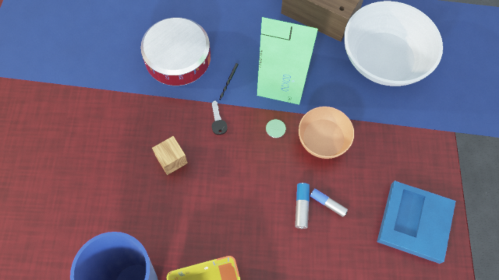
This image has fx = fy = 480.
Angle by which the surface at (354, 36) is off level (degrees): 56 degrees
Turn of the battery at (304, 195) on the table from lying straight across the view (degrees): 85 degrees
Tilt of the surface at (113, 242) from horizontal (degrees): 85 degrees
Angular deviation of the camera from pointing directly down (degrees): 23 degrees
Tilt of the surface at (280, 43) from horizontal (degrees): 90 degrees
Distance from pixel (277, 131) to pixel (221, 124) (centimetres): 6.9 centimeters
